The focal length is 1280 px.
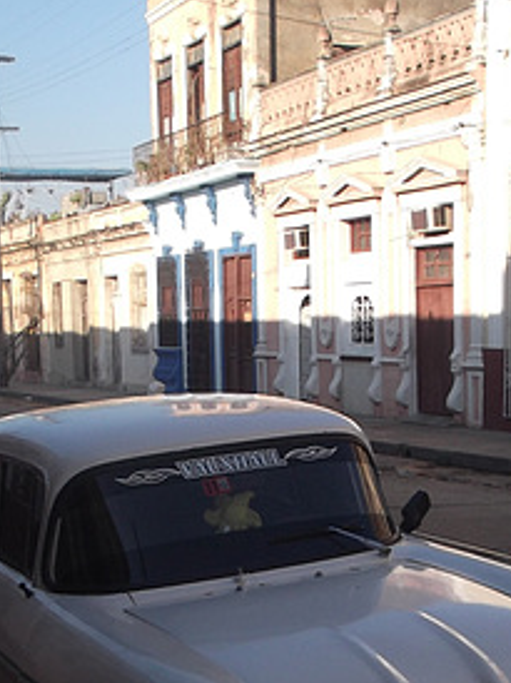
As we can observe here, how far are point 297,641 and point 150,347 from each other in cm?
3262

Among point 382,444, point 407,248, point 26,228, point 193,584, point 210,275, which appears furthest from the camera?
point 26,228

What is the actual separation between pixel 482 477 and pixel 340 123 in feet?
34.2

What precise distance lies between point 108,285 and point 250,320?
11.2m

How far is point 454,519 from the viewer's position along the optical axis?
1199 centimetres

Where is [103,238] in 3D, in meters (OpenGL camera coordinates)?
(-4.64, 3.11, -39.37)

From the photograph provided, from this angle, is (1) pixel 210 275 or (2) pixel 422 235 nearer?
(2) pixel 422 235

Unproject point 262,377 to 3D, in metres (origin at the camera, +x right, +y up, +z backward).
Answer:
(0.16, -0.81, -28.38)

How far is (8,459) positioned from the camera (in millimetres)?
4786

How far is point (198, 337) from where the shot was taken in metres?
32.2

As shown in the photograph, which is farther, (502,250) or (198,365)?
(198,365)

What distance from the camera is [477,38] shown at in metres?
20.7

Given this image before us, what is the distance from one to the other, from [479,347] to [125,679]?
1789 cm

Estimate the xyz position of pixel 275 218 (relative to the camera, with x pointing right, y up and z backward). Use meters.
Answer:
(0.42, 2.62, -28.07)

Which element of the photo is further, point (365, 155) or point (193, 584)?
point (365, 155)

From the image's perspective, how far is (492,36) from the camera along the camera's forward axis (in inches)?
800

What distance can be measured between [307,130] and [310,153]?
0.44m

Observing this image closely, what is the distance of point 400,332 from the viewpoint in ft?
75.6

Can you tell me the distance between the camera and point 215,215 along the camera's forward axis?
102 feet

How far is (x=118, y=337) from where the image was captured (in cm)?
3876

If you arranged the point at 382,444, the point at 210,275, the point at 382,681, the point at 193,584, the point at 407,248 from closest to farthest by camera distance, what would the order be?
the point at 382,681
the point at 193,584
the point at 382,444
the point at 407,248
the point at 210,275

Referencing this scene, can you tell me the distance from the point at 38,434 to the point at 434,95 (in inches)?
706

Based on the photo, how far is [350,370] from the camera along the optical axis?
24.9 metres
